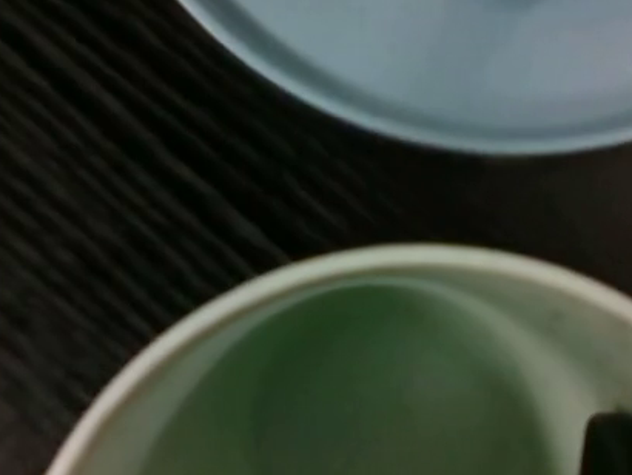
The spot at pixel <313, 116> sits 25.3 centimeters from the camera.
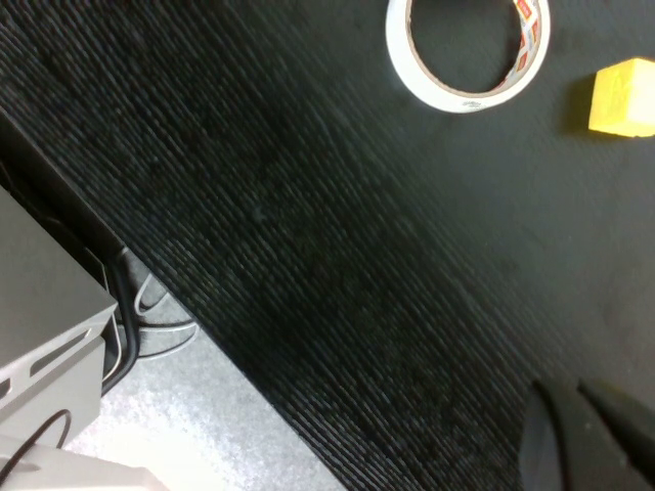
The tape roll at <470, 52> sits 38.6 centimeters from the camera.
